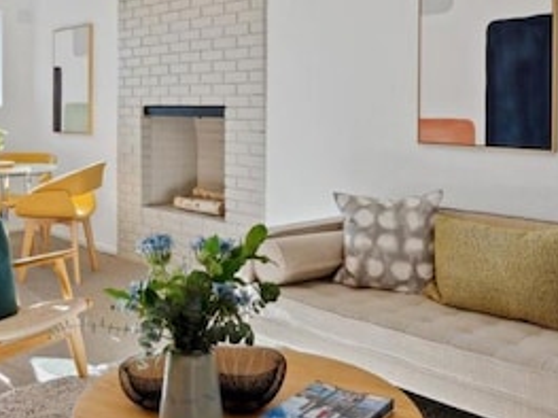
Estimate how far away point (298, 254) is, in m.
3.109
